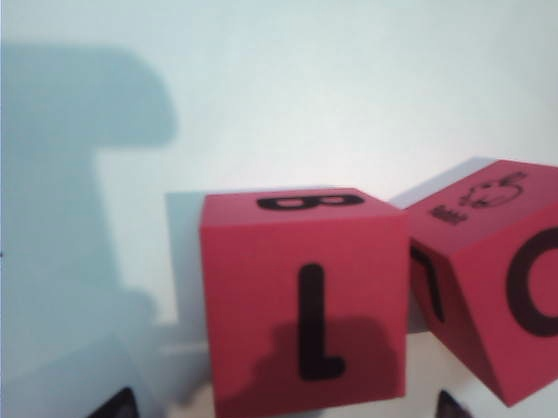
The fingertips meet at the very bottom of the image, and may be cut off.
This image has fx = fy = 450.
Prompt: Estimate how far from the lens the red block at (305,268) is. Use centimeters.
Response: 11.3

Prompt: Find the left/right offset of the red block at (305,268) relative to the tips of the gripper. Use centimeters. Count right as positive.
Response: +0.3

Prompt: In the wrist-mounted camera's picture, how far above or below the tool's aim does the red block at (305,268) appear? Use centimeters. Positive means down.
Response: -1.5

